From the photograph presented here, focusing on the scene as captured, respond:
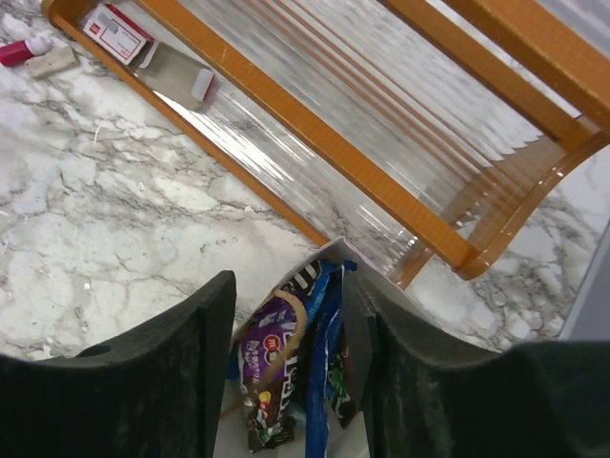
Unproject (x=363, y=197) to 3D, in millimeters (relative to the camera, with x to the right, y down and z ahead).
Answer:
(64, -37, 425)

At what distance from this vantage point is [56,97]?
0.424m

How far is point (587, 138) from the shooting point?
233 mm

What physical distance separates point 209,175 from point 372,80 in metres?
0.221

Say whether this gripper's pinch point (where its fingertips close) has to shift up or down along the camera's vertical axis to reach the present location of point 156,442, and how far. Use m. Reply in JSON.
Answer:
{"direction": "down", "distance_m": 0.022}

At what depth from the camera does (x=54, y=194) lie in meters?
0.413

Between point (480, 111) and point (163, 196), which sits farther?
point (480, 111)

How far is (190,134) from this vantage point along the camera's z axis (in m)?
0.398

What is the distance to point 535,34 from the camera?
0.447 ft

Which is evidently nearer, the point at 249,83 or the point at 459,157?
the point at 249,83

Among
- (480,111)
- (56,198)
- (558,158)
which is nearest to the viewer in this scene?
(558,158)

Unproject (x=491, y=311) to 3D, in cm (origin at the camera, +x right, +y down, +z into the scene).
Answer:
(20.6, 9.0, 41.7)

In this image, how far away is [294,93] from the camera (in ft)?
1.423

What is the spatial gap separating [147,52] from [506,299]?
1.597ft

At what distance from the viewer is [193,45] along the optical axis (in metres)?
0.271

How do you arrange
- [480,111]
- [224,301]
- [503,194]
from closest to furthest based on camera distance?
[224,301]
[503,194]
[480,111]

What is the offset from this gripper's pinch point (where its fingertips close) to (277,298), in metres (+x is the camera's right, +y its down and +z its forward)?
(-0.012, 0.026, 0.097)

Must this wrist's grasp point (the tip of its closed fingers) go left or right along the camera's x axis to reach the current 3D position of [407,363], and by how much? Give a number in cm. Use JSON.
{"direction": "right", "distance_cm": 2.4}

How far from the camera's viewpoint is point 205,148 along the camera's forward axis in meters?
0.398

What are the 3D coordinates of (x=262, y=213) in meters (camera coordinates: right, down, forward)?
(-0.049, -0.019, 0.419)

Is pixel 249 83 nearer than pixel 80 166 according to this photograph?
Yes

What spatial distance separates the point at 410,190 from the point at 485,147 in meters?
0.106

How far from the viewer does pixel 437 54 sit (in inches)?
17.86

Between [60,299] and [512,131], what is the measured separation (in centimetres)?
54.6

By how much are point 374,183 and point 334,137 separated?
4.3cm

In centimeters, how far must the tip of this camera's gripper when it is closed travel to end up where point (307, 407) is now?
12.4

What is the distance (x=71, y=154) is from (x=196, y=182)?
146 millimetres
